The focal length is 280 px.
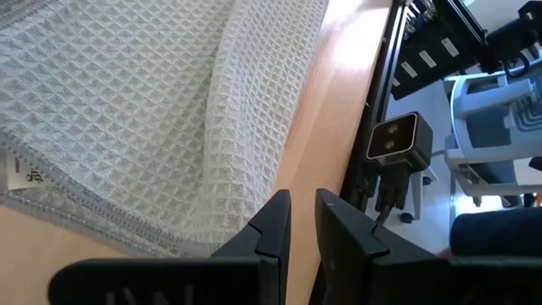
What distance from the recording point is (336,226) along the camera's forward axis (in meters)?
0.076

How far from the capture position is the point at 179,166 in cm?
16.4

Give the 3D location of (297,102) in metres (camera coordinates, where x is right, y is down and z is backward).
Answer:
(0.021, -0.046, -0.237)

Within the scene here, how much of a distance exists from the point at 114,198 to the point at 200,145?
57 mm

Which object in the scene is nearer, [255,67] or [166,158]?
[166,158]

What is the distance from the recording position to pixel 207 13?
8.26 inches

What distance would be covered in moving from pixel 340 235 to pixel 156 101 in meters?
0.142

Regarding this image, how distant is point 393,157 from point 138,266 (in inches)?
8.88

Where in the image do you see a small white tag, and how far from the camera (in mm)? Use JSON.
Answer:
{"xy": [24, 173], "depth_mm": 124}

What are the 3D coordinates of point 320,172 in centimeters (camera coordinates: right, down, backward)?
(3.9, 1.4, -22.9)

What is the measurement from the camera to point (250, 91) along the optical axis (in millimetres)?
197

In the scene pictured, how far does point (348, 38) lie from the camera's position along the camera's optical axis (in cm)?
31.4

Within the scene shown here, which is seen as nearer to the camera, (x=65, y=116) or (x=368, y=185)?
(x=65, y=116)

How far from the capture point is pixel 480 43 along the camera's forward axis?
1.747 ft

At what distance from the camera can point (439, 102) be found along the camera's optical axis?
142.4 cm

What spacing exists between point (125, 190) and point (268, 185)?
0.087 metres

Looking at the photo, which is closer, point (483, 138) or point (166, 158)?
point (166, 158)

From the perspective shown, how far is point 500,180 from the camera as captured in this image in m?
1.160
